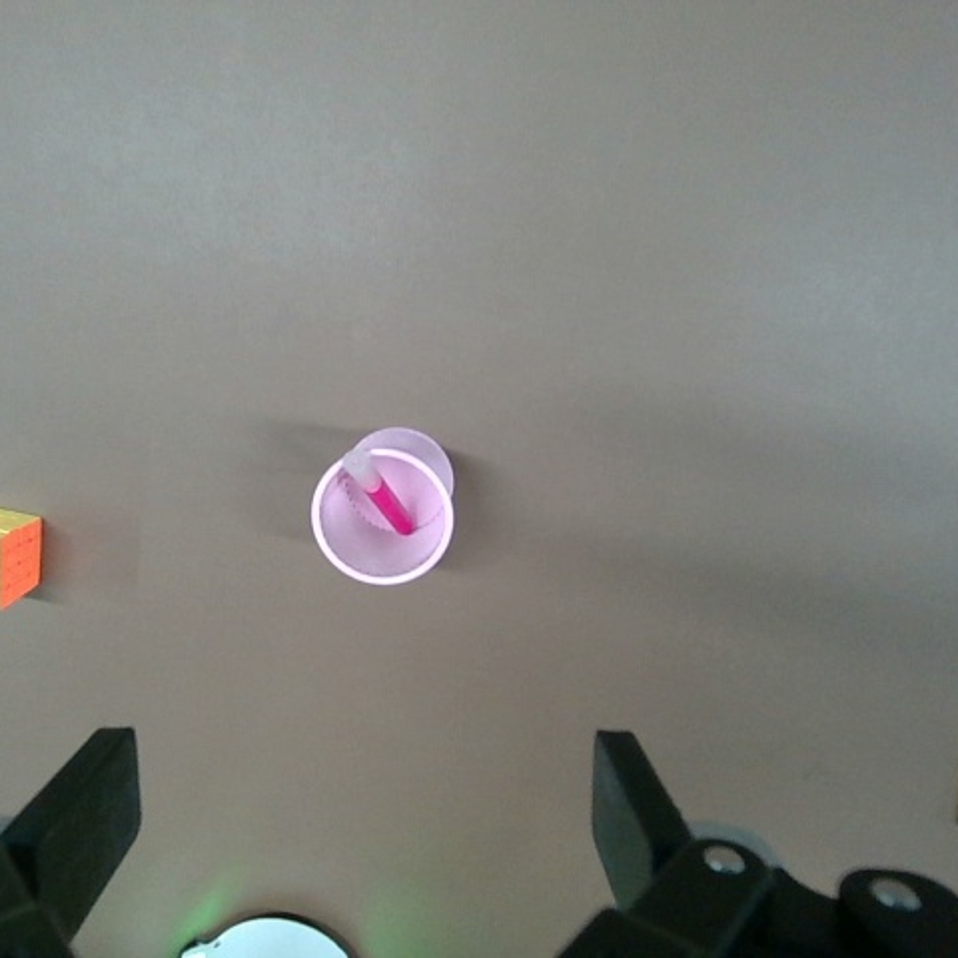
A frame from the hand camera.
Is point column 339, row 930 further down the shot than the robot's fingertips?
Yes.
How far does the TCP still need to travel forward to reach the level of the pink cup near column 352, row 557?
35 centimeters or so.
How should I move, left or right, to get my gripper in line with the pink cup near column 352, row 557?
Hmm, left.
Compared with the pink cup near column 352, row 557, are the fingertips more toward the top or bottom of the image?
The fingertips are closer to the bottom edge than the pink cup near column 352, row 557.
